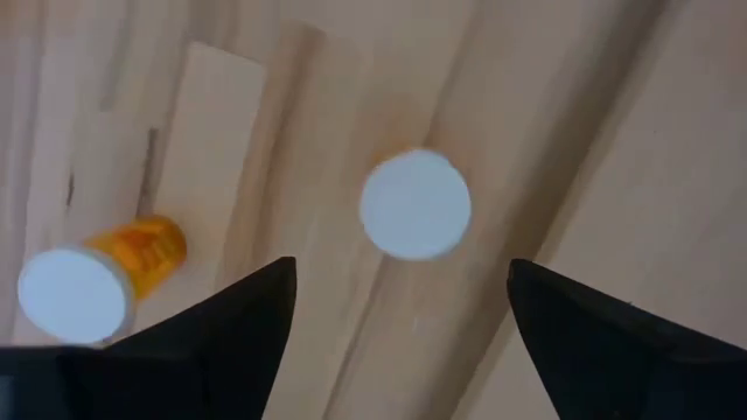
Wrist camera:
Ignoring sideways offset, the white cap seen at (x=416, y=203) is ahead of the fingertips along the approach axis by 51 millimetres.
